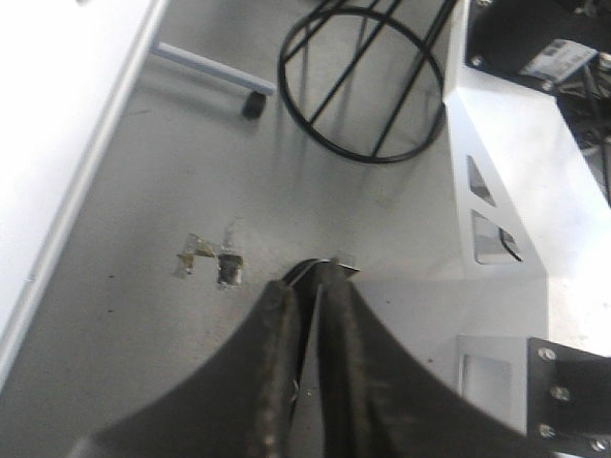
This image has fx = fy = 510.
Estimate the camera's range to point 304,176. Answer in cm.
Roughly 123.3 centimetres from the viewpoint.

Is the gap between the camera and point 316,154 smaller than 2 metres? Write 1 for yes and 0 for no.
1

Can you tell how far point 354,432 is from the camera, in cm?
It's about 7.3 centimetres away.

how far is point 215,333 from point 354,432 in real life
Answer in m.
~1.022 metres

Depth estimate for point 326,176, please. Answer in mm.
Estimated at 1250 millimetres.

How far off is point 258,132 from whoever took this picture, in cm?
The depth is 123.4 centimetres.

